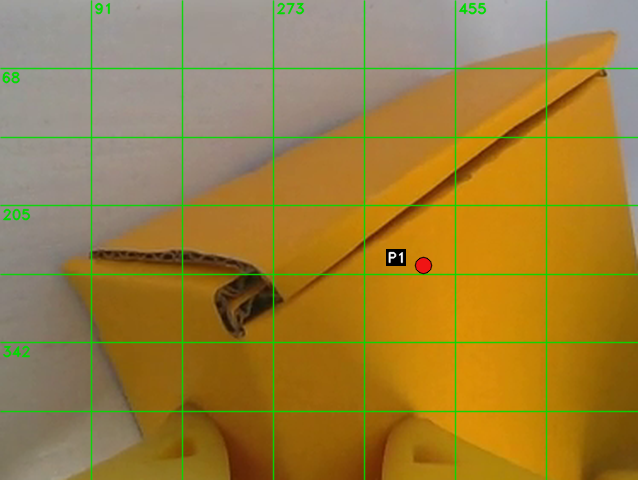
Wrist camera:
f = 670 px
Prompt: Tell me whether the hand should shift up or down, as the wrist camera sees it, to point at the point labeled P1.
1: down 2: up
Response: 2

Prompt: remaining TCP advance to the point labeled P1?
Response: 12 millimeters

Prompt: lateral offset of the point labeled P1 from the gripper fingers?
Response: 18 millimeters to the right

